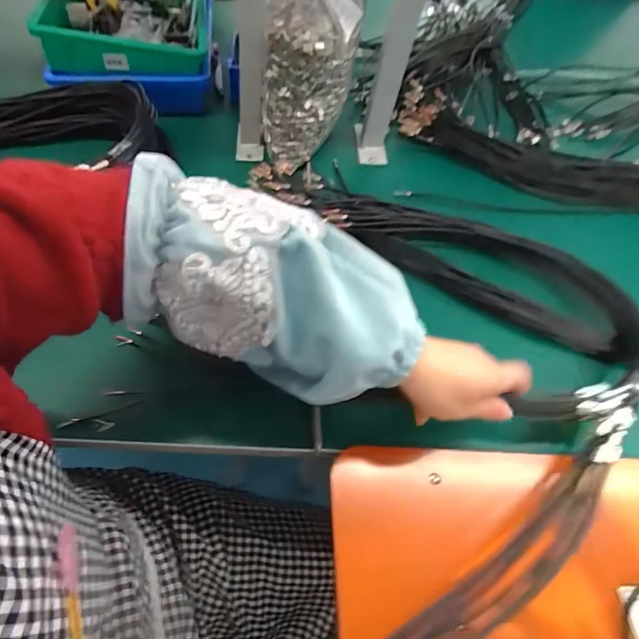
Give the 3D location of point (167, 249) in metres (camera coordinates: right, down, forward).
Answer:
(-0.105, -0.047, 0.272)

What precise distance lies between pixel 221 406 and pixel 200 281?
164 mm

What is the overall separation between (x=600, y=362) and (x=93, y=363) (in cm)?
52.7

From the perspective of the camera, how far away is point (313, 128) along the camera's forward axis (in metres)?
0.582

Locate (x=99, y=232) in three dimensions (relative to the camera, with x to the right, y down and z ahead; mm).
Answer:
(-139, -54, 246)

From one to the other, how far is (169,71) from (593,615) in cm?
77.3

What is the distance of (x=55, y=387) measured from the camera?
383mm

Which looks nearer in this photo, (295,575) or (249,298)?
(249,298)

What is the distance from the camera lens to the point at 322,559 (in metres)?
0.481

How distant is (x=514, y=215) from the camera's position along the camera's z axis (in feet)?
2.000

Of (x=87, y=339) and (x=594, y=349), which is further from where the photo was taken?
(x=594, y=349)

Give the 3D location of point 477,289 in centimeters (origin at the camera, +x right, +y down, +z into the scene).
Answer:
(16.3, -3.0, 48.1)

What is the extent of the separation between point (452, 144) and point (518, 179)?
0.336 ft

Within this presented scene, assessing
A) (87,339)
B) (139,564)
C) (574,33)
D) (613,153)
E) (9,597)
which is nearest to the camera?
(9,597)

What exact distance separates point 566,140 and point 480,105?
0.140 metres

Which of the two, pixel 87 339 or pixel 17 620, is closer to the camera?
pixel 17 620

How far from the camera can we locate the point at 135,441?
0.353 meters

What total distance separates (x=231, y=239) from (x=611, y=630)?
0.381 metres

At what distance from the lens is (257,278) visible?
0.274 metres

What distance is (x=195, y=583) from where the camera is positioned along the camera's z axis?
40.8 centimetres

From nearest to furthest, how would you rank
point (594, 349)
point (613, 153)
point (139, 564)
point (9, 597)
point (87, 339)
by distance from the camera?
point (9, 597)
point (139, 564)
point (87, 339)
point (594, 349)
point (613, 153)

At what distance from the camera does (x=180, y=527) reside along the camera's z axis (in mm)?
421

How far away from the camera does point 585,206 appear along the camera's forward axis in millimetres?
627
